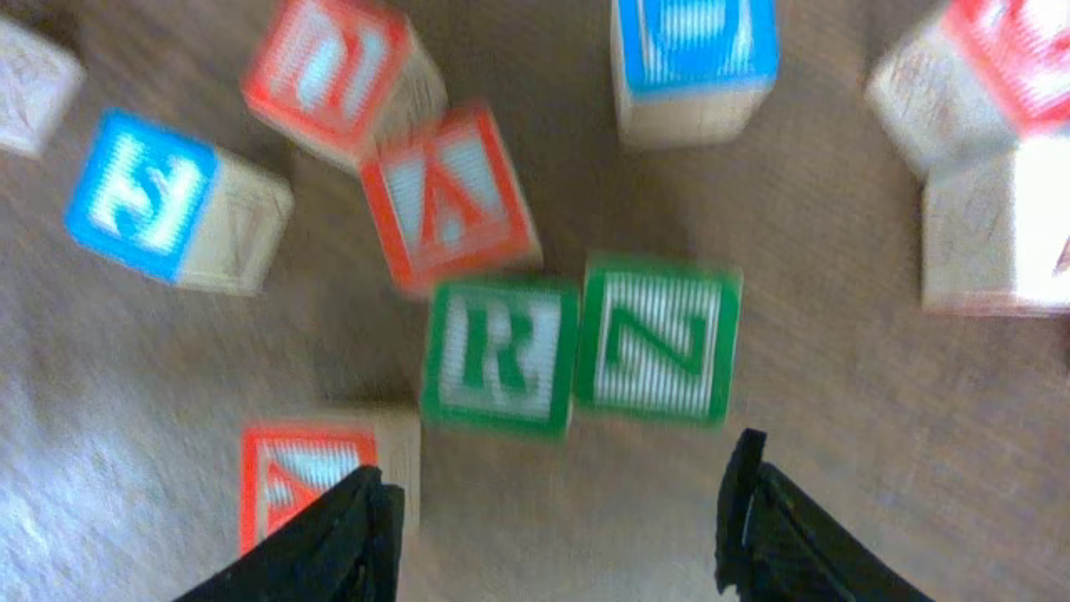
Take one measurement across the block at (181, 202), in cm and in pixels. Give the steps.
True span: about 3.1 cm
Edges: (152, 277), (204, 145)
Span in the image = sqrt((204 - 152)^2 + (277 - 145)^2) = 142 px
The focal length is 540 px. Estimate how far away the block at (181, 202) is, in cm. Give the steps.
Distance = focal length * true span / span in the image = 540 * 3.1 / 142 = 11.8 cm
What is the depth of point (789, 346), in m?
0.13
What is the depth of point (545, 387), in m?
0.11
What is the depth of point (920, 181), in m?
0.13
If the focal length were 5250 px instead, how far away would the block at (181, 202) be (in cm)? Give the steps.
Distance = focal length * true span / span in the image = 5250 * 3.1 / 142 = 114.6 cm
